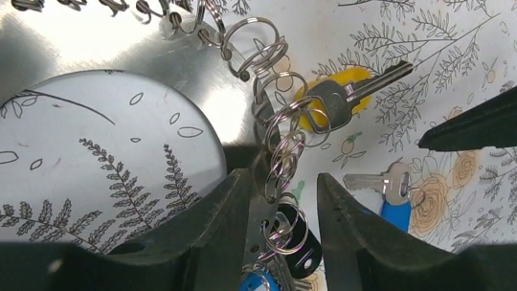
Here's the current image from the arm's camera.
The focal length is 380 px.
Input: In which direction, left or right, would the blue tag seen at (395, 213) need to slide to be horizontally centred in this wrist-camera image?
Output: Left
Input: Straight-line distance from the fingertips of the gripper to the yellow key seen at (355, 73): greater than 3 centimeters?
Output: Yes
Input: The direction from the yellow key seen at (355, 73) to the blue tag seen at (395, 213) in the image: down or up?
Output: Down
